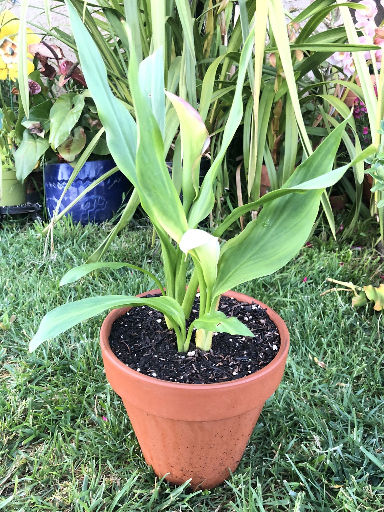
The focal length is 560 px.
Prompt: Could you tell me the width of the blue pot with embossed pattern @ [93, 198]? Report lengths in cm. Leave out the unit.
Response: 20.0

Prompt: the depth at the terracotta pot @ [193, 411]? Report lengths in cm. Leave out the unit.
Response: 56.2

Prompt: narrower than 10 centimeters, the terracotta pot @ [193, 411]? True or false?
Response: False

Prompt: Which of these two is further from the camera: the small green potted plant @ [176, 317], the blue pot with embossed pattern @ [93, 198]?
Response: blue pot with embossed pattern

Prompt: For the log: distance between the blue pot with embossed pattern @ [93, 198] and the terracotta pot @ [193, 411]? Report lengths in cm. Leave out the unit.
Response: 83.1

